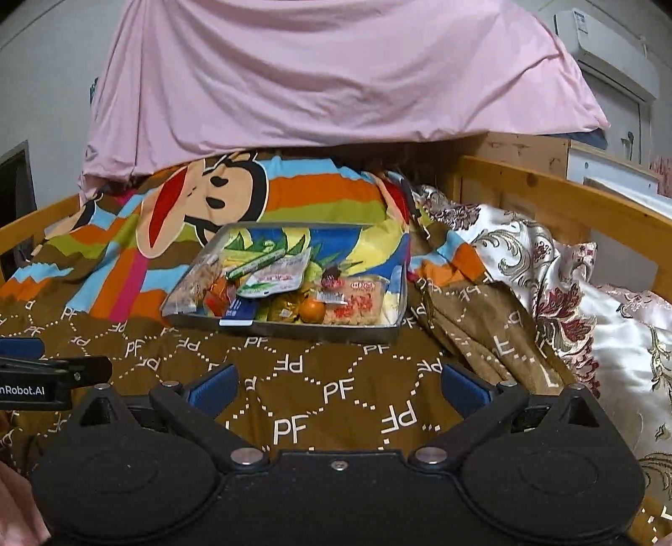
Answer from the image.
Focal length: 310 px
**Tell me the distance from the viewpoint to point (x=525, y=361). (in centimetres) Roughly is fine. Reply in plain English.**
Maybe 24 centimetres.

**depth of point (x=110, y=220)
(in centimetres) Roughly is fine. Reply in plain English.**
The depth is 68 centimetres.

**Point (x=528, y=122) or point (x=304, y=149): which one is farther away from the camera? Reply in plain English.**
Point (x=304, y=149) sits farther back.

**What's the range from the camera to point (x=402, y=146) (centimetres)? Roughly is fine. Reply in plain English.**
I'd say 93 centimetres.

